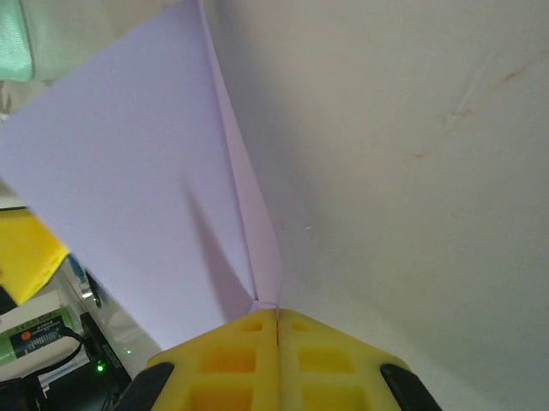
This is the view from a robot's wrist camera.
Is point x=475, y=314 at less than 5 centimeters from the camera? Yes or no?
No
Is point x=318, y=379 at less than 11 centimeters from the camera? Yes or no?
Yes
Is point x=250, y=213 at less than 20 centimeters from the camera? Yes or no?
Yes
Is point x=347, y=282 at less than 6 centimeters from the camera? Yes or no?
No
